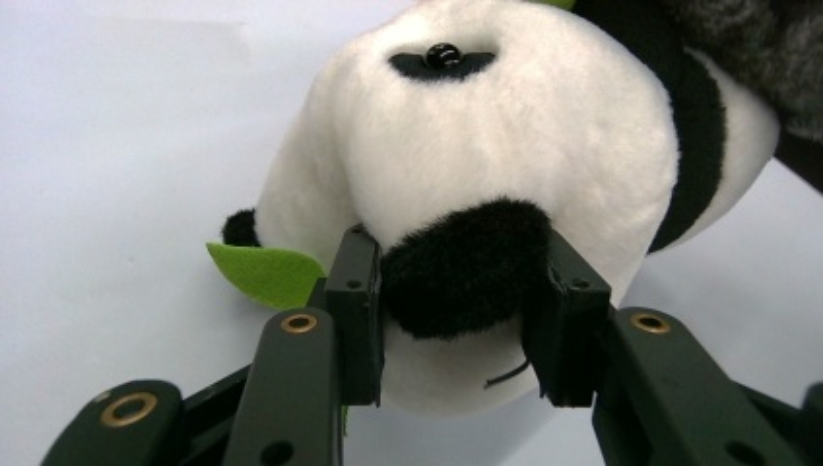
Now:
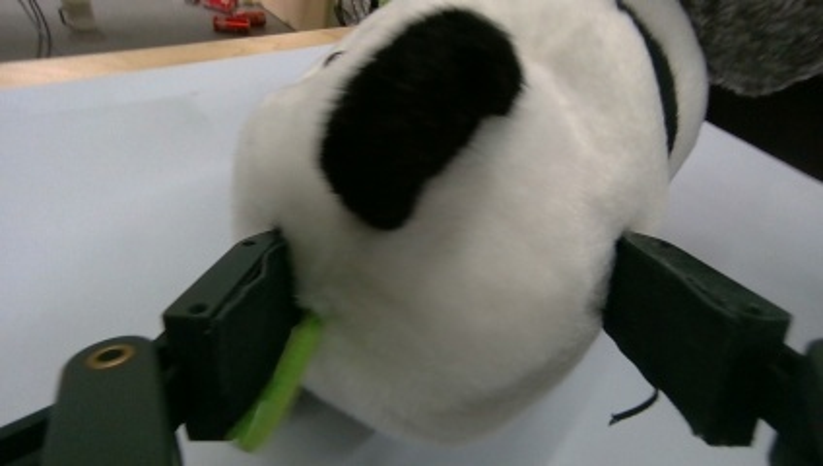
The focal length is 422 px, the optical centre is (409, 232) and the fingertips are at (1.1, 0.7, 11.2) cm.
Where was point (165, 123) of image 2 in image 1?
[209, 47]
